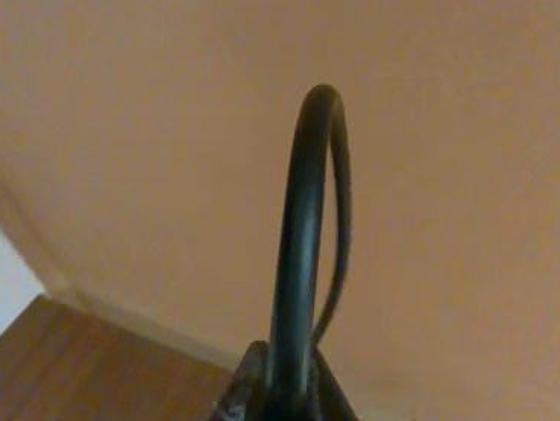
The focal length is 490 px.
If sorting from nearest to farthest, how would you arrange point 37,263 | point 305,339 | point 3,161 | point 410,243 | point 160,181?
point 305,339 → point 410,243 → point 160,181 → point 3,161 → point 37,263

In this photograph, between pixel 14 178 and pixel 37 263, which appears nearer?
pixel 14 178

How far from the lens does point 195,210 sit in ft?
1.301

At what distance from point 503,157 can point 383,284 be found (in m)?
0.145

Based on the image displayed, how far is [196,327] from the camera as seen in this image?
57.1 centimetres

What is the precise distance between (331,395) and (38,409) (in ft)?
2.050

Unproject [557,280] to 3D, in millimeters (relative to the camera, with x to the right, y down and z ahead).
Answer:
(154, 39, 271)

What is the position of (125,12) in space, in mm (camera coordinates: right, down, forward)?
(-89, -113, 279)

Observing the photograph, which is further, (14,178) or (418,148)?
(14,178)

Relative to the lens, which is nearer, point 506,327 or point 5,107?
point 506,327

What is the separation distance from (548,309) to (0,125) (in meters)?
0.467

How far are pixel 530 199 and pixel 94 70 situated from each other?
0.919 ft

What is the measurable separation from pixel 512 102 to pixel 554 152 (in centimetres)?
3.2

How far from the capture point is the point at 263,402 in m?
0.071

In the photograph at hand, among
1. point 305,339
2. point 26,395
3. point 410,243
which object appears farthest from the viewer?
point 26,395

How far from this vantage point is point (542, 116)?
209 millimetres

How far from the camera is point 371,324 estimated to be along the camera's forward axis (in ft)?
1.286

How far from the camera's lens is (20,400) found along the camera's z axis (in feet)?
1.964

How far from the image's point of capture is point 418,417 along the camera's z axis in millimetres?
468

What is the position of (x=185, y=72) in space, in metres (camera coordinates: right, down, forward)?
(-0.056, -0.082, 0.291)

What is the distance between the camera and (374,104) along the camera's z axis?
0.802 feet

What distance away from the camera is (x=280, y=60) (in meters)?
0.252

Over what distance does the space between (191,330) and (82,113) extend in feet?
0.992
